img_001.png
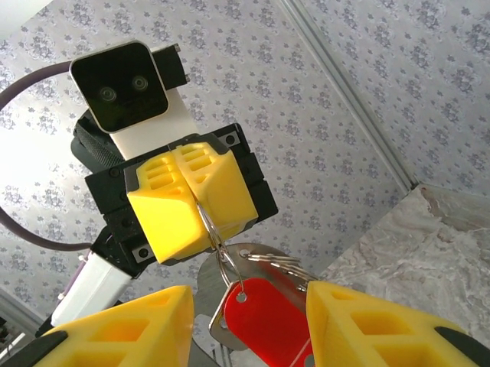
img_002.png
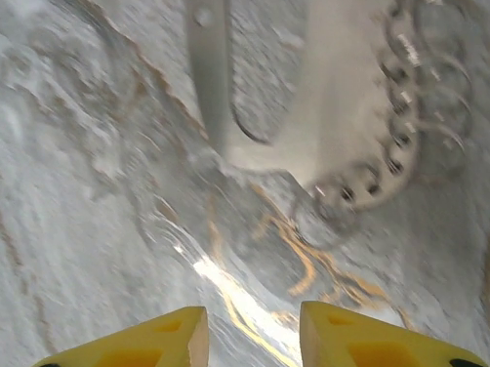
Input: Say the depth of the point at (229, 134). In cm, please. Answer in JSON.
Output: {"estimate_cm": 14.8}
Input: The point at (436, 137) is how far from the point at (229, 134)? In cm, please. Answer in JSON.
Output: {"estimate_cm": 7.2}
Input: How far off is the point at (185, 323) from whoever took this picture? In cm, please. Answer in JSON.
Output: {"estimate_cm": 8.1}
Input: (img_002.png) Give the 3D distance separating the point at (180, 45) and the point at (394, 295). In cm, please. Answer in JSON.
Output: {"estimate_cm": 12.4}
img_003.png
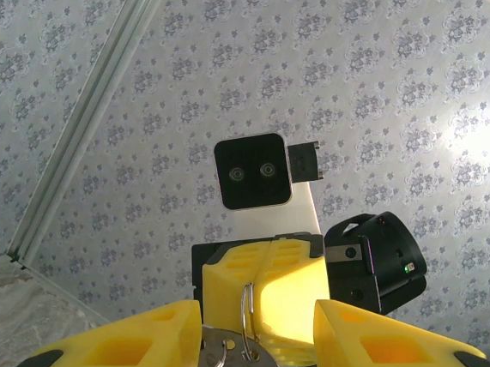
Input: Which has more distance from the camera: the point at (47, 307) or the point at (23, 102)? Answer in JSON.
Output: {"estimate": "point at (47, 307)"}
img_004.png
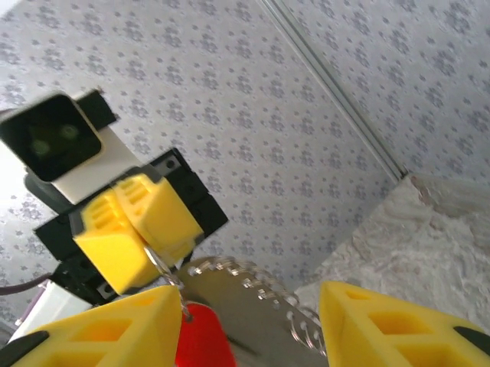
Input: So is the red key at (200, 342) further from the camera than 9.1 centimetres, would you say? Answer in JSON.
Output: {"estimate": true}
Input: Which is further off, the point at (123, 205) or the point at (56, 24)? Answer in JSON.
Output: {"estimate": "point at (56, 24)"}
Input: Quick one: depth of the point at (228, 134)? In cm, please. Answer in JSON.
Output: {"estimate_cm": 77.1}
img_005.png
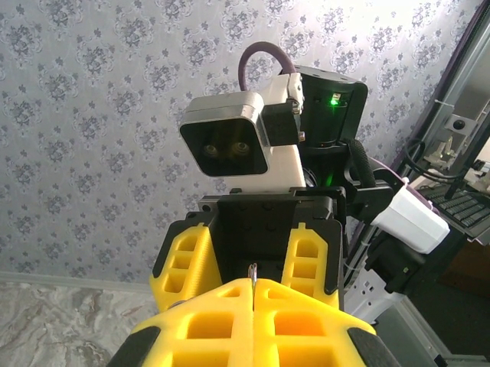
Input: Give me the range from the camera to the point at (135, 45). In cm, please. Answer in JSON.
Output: {"estimate_cm": 53.8}
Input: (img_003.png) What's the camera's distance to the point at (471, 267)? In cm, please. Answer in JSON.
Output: {"estimate_cm": 65.5}
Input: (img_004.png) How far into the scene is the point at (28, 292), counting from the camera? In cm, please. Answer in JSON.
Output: {"estimate_cm": 71.8}
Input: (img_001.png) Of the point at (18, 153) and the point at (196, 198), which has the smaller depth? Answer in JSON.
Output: {"estimate": "point at (196, 198)"}
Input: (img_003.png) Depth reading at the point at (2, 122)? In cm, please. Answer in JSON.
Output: {"estimate_cm": 56.0}
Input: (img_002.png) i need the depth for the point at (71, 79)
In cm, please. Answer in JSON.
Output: {"estimate_cm": 18.2}
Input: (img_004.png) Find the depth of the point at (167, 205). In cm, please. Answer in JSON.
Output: {"estimate_cm": 14.1}
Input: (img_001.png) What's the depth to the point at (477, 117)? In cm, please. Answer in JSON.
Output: {"estimate_cm": 54.7}
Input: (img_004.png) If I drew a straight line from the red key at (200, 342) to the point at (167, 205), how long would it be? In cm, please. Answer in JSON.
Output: {"estimate_cm": 6.1}
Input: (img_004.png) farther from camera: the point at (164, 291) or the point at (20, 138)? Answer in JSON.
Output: {"estimate": "point at (20, 138)"}
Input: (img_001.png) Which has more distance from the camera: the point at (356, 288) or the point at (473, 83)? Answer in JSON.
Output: {"estimate": "point at (356, 288)"}
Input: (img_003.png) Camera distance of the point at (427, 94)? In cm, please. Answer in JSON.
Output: {"estimate_cm": 61.8}
